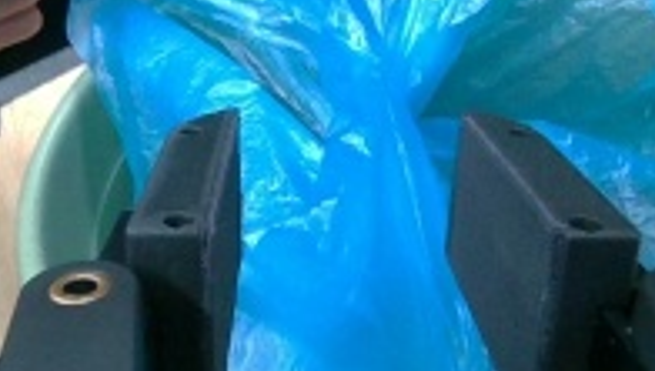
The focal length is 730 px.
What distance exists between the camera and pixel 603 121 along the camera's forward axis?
211mm

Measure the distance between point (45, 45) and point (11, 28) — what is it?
1211 mm

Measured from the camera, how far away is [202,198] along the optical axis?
0.080m

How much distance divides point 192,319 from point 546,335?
0.119 feet

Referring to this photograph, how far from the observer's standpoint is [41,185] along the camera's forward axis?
8.37 inches

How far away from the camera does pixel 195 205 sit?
0.078 m

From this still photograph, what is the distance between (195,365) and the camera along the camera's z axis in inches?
3.09

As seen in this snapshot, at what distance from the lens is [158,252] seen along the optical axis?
2.90 inches

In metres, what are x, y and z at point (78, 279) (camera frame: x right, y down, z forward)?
(-0.025, 0.009, 0.071)

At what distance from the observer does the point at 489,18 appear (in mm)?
219

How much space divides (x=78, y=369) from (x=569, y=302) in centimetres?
4.7

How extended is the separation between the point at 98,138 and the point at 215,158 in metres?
0.162

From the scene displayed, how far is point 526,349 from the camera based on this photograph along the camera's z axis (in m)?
0.080

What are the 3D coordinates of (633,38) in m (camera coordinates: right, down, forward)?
(0.084, -0.041, 0.205)

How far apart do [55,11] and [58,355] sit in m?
1.455

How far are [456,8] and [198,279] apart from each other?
168mm

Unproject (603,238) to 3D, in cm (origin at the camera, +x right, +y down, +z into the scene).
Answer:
(2.6, 0.5, 7.1)

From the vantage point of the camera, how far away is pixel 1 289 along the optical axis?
1.506ft
